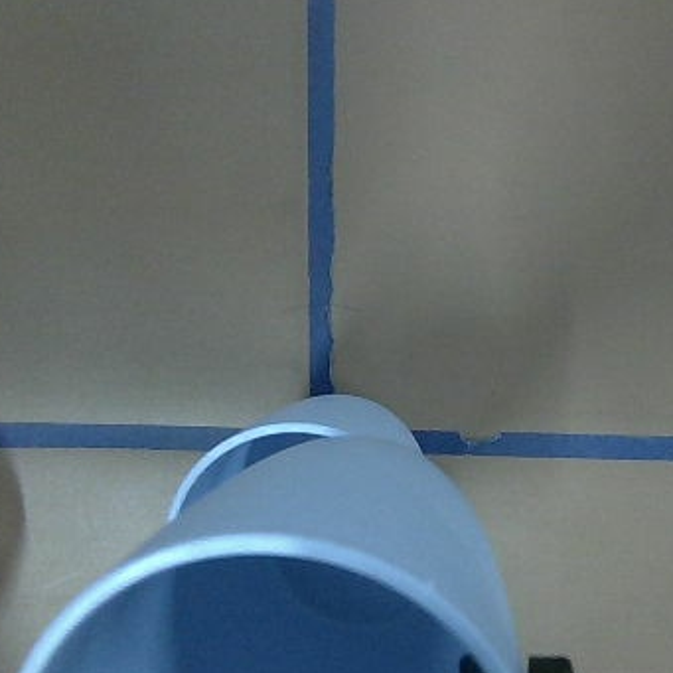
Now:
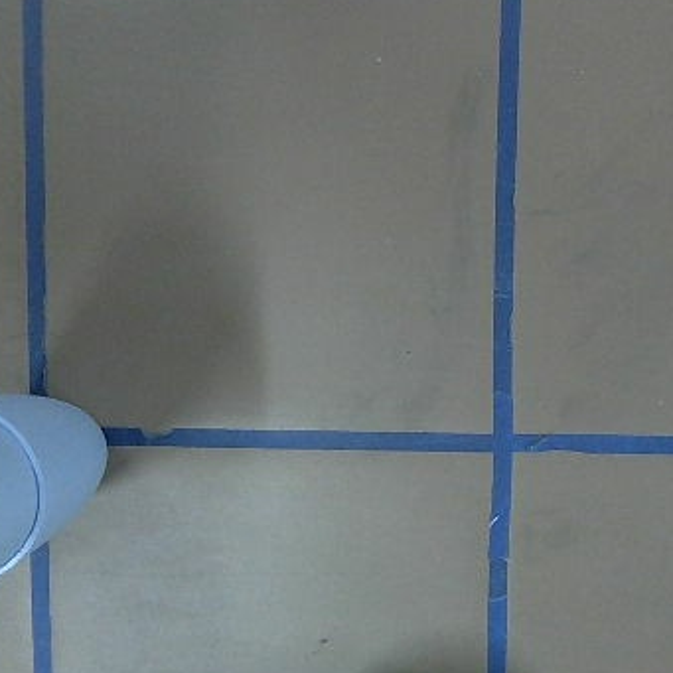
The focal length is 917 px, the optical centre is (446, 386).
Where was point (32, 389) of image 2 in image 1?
[313, 380]
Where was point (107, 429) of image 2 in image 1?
[418, 432]
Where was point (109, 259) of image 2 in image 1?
[422, 204]
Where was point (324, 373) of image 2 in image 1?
out of view
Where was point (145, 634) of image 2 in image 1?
out of view
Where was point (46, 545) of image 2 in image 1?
hidden
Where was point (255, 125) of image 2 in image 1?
[635, 12]
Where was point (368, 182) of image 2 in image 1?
out of view
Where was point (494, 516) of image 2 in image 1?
out of view
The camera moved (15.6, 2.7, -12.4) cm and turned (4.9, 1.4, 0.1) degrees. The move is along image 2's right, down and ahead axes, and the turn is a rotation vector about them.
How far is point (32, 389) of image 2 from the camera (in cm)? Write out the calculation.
Same point in image 1: (313, 380)
Lens distortion: small
Without the rotation = (313, 380) rotated by (-4.9, -1.4, -0.1) degrees = (290, 459)
Parallax in x = 290 - 32 = 258 px
Pixels from centre = 290 - 446 = -156 px
Depth = (focal length * move right - pixels from centre * move ahead) / parallax = (917 * 15.6 - (-156) * (-12.4)) / 258 = (14305.2 - 1934.4) / 258 = 12370.8 / 258 = 47.9 cm
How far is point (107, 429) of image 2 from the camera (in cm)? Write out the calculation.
Same point in image 1: (418, 432)
Lens distortion: small
Without the rotation = (418, 432) rotated by (-4.9, -1.4, -0.1) degrees = (395, 511)
Parallax in x = 395 - 107 = 288 px
Pixels from centre = 395 - 446 = -51 px
Depth = (focal length * move right - pixels from centre * move ahead) / parallax = (917 * 15.6 - (-51) * (-12.4)) / 288 = (14305.2 - 632.4) / 288 = 13672.8 / 288 = 47.5 cm
